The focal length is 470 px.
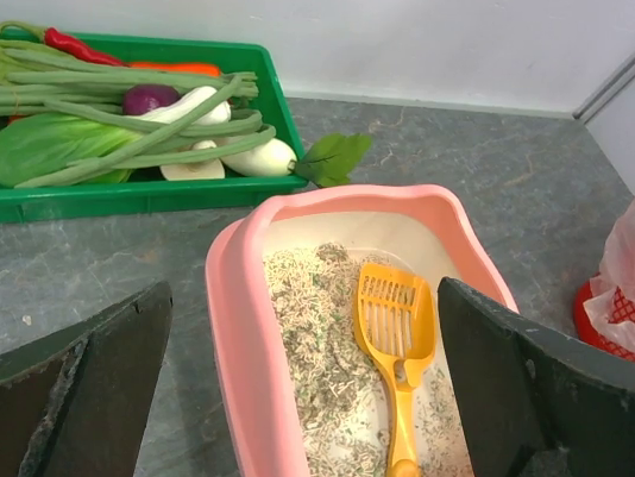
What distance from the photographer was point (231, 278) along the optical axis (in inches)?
15.38

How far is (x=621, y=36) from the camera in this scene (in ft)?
2.68

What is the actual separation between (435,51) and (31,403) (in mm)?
784

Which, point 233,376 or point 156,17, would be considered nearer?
point 233,376

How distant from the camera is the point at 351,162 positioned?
1.645 ft

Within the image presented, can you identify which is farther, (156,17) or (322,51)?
(322,51)

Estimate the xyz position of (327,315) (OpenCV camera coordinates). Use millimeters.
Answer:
(11, 85, 515)

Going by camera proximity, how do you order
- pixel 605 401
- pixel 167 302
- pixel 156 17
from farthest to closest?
pixel 156 17 → pixel 167 302 → pixel 605 401

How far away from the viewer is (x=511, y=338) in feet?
0.33

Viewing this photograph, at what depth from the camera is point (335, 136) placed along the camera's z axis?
535 mm

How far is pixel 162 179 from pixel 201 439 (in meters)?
0.28

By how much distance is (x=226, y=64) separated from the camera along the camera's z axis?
64.2 cm

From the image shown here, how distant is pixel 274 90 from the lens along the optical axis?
0.61 m

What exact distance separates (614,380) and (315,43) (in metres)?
0.68

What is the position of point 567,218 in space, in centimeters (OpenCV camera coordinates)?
(40.5, -3.3, 75.6)

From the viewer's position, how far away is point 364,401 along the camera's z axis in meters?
0.48

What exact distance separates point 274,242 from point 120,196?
0.17 metres

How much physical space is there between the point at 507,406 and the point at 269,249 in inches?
16.84

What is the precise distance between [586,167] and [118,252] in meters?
0.81

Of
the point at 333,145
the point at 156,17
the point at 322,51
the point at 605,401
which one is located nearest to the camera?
the point at 605,401

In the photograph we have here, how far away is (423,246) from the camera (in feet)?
1.77

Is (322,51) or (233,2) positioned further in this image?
(322,51)

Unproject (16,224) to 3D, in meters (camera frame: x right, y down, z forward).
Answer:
(-0.311, -0.015, 0.471)
